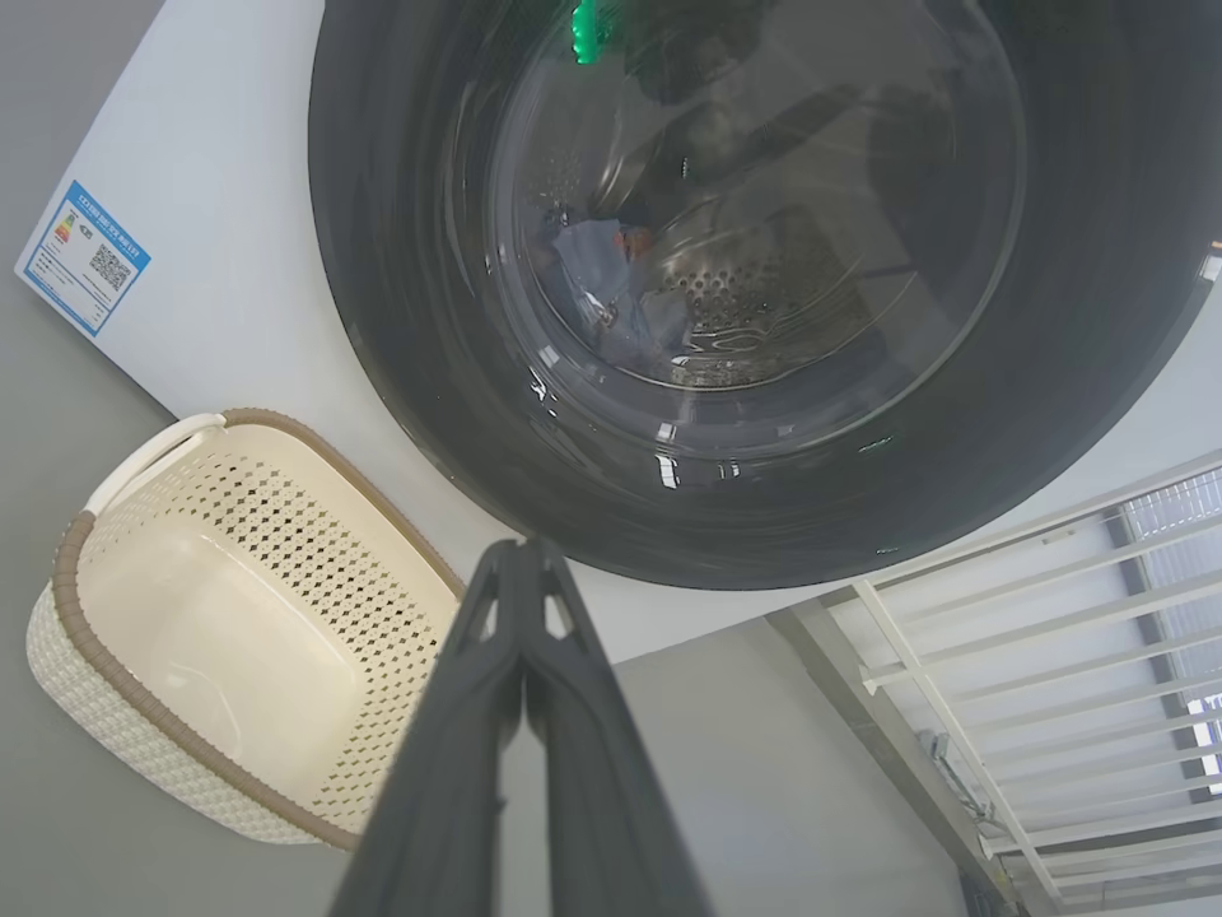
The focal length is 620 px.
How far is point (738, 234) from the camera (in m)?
0.40
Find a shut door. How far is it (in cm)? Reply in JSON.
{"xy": [411, 319], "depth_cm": 37.8}
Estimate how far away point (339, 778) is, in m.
0.47
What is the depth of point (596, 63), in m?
0.33
